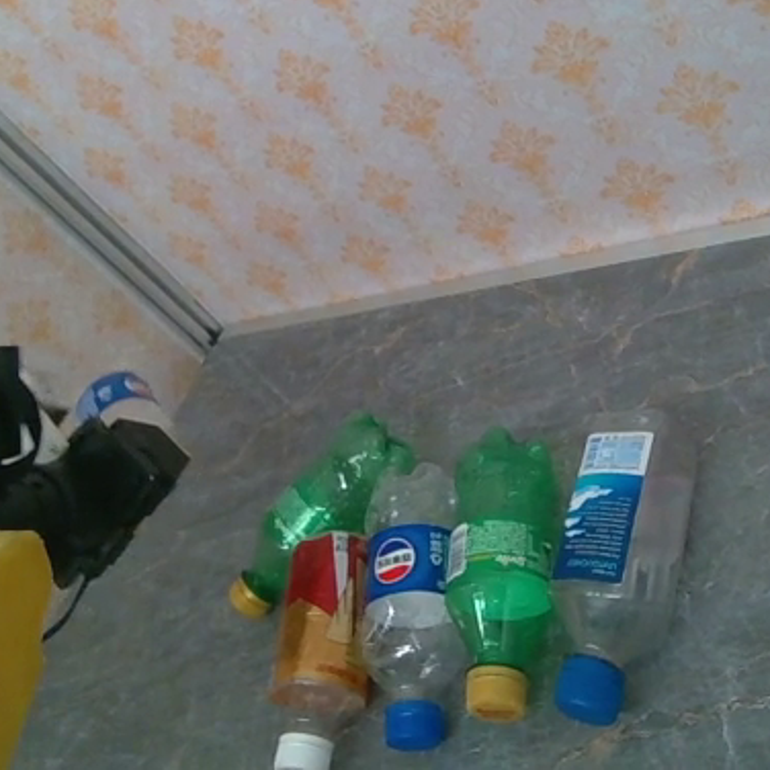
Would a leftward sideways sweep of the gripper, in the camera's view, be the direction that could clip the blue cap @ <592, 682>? no
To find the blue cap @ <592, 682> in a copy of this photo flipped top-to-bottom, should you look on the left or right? right
